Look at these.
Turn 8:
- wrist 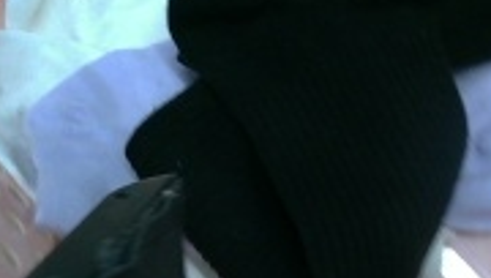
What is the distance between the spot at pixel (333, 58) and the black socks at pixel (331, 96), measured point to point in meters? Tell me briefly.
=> Around 0.013 meters, point to point.
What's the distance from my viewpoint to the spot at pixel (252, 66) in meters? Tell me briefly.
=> Looks like 0.195 meters.
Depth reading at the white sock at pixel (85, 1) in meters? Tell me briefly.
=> Close to 0.257 meters.
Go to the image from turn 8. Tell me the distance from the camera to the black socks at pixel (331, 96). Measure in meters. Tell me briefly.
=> 0.186 meters or so.
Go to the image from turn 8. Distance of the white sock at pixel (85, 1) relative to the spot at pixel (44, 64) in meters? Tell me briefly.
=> It's about 0.033 meters.
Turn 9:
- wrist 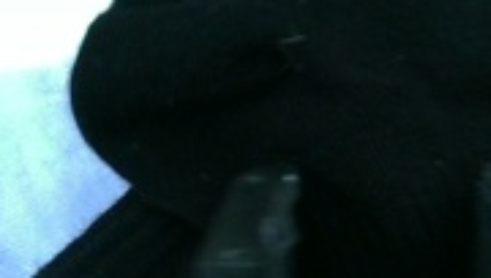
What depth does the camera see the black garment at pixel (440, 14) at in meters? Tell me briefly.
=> I'd say 0.098 meters.
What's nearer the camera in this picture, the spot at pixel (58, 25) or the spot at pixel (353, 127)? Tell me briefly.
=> The spot at pixel (353, 127) is the nearer one.
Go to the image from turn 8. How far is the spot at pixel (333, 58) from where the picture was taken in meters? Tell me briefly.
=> Maybe 0.190 meters.
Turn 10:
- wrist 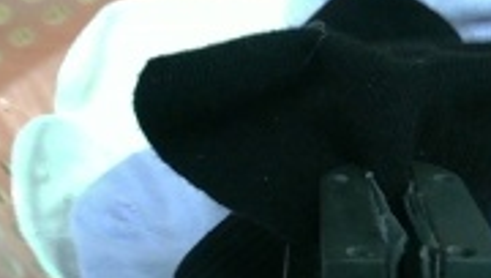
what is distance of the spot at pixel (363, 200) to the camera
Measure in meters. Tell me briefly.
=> Its depth is about 0.094 meters.
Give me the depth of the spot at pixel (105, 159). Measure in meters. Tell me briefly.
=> Close to 0.232 meters.
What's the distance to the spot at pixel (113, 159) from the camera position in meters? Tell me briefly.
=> Close to 0.232 meters.
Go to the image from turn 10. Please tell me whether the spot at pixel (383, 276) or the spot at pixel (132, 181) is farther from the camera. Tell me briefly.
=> Probably the spot at pixel (132, 181).
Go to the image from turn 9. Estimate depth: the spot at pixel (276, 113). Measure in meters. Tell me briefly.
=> Looks like 0.101 meters.
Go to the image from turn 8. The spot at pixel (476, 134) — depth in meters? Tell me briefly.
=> Close to 0.209 meters.
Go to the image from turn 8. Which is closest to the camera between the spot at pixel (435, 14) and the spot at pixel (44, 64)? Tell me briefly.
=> Looks like the spot at pixel (435, 14).
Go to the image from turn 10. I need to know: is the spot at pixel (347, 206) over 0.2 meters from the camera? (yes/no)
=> no
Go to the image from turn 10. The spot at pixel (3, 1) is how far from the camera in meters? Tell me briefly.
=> Around 0.226 meters.
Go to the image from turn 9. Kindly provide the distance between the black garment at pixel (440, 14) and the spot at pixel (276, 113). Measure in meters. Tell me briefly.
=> They're about 0.032 meters apart.
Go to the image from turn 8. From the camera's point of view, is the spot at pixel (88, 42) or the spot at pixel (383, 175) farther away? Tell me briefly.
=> The spot at pixel (88, 42) is the more distant one.
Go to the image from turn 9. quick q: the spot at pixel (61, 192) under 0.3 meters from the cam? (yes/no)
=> yes
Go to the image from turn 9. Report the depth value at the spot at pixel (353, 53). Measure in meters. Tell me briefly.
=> Maybe 0.101 meters.
